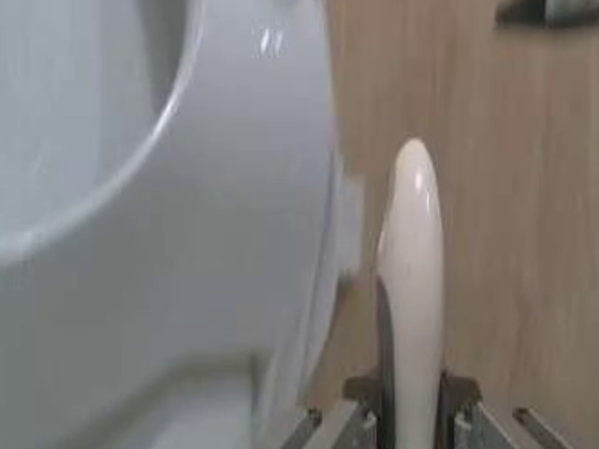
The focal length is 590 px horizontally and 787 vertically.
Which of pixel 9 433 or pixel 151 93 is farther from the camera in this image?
pixel 151 93

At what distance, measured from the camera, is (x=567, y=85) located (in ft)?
1.743

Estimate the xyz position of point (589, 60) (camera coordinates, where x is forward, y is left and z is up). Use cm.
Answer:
(51.8, -27.5, 11.7)

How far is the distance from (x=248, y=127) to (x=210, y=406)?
113mm

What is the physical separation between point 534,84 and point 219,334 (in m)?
0.399

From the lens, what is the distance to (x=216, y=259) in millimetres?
296

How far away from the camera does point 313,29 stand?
1.095 ft

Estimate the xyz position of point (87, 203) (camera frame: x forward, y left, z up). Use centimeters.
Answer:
(25.2, 8.4, 0.7)

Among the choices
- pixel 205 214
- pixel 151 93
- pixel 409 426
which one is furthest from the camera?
pixel 151 93

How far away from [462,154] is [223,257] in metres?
0.389

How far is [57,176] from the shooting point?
0.317 m

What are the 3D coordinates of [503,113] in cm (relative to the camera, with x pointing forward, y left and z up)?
(58.1, -21.3, 8.7)

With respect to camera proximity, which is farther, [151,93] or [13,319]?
[151,93]

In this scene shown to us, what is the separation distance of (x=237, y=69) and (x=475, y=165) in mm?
375

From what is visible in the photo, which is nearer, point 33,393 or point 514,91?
point 33,393

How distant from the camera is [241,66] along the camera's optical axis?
0.980 feet

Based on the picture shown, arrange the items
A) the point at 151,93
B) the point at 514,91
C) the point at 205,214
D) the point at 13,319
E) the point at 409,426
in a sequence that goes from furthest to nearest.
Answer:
the point at 514,91
the point at 151,93
the point at 205,214
the point at 13,319
the point at 409,426

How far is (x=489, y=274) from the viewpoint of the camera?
0.584 meters

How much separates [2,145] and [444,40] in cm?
47.1

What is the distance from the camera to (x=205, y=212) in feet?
0.944

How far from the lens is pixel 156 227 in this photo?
272mm

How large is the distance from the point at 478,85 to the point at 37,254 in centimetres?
48.2

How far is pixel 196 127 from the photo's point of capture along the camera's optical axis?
281mm
